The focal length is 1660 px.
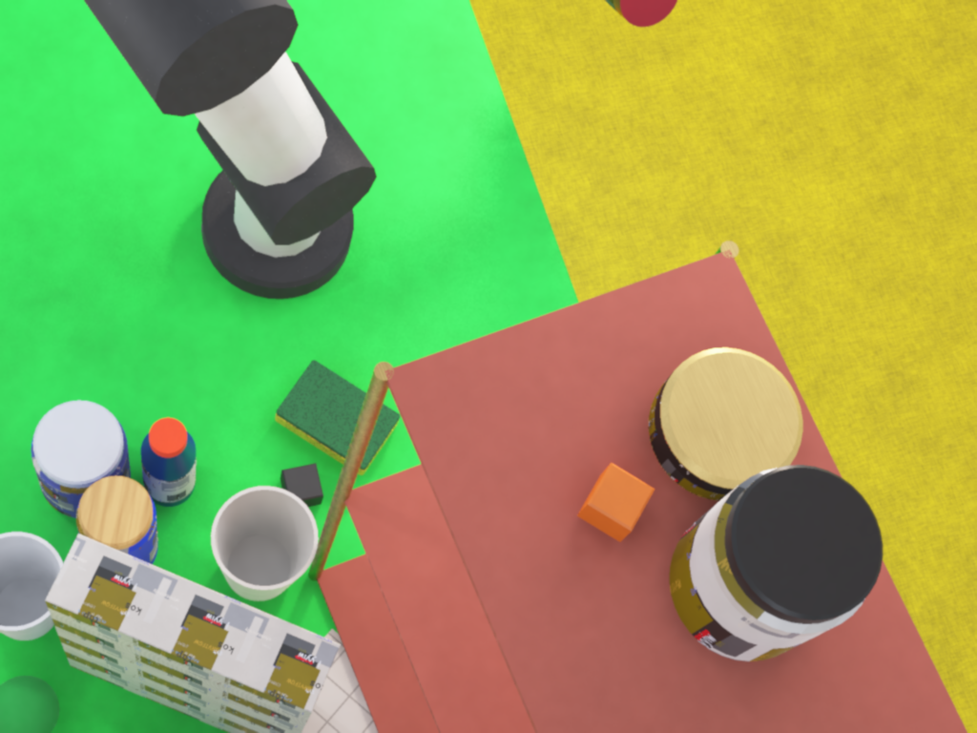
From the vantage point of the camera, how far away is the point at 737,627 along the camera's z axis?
2.881ft

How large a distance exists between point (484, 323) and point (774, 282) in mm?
863

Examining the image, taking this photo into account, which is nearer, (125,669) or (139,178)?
(125,669)

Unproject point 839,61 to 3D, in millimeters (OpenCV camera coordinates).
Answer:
(523, -455, 2477)

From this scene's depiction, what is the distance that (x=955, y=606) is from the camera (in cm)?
221.9

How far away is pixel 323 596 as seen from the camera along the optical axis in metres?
1.463

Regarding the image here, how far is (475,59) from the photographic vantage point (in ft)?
5.480

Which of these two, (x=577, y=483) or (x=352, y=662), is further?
(x=352, y=662)

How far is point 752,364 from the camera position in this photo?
962 millimetres

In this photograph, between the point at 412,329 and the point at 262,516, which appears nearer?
the point at 262,516

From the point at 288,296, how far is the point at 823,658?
0.741m

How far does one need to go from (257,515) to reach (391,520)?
250mm

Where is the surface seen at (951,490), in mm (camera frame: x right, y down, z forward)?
(635, 169, 2275)

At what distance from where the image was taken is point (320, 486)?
146.5 cm

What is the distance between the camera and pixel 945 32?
252.7 cm

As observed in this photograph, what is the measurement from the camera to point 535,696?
0.912 m

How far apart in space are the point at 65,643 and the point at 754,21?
5.132 ft
